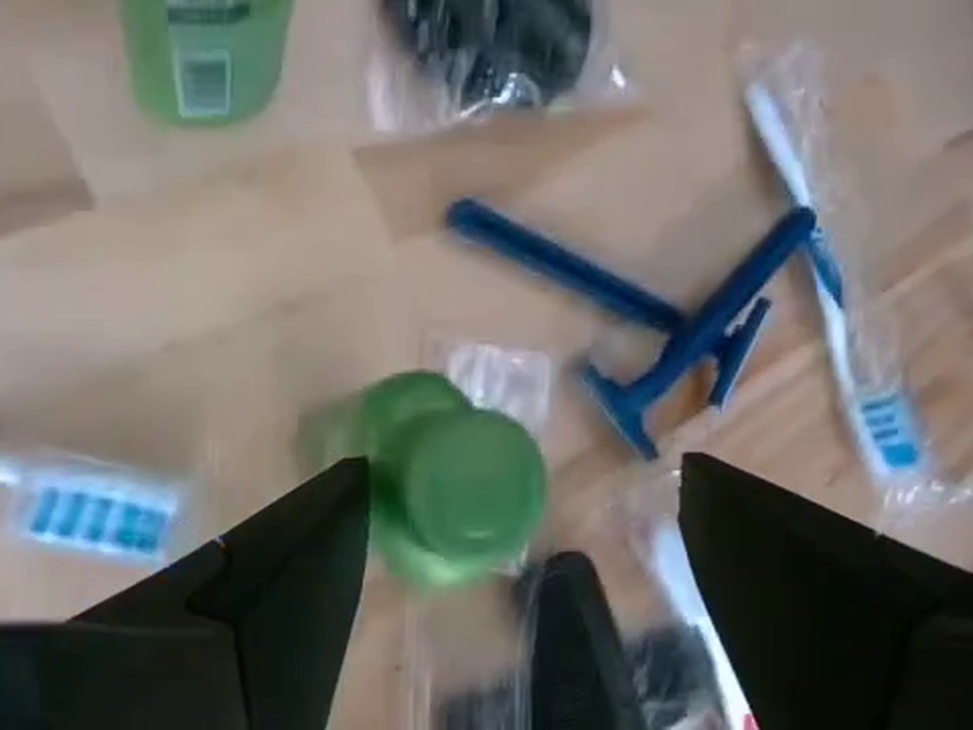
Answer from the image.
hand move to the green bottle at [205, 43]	69 mm to the left, then 72 mm up, then 62 mm forward
